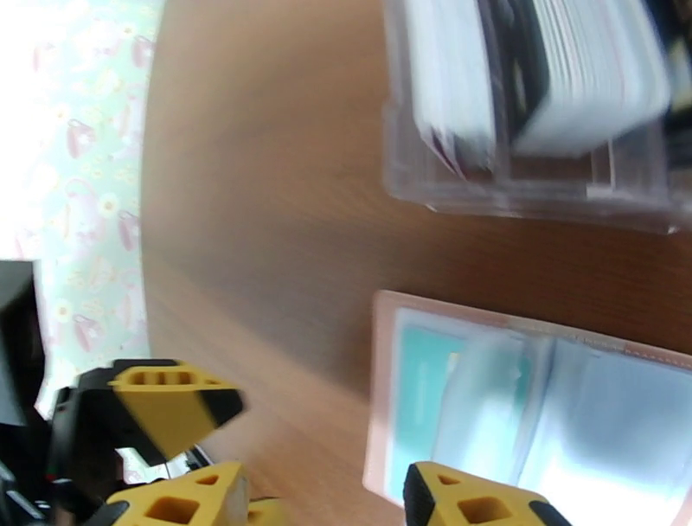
Estimate the true distance between the spot at pixel (611, 233) and the spot at pixel (552, 183). (Unit: mm)
25 mm
What's the z-distance of the spot at pixel (552, 183) from the camera (mm)?
97 mm
Given the spot at pixel (102, 59) and the spot at pixel (611, 233), return the one closer to the camera.
The spot at pixel (611, 233)
Looking at this photo, what's the depth of the spot at pixel (320, 220) (mm)?
182 mm
Which one is more distant from the lens: the spot at pixel (496, 297) or the spot at pixel (324, 104)?
The spot at pixel (324, 104)
For this image, determine the depth of the spot at pixel (100, 31). (Unit: mm)
369 mm
how far is it the spot at pixel (102, 59) to the spot at pixel (496, 297)
(Unit: mm)
643 mm
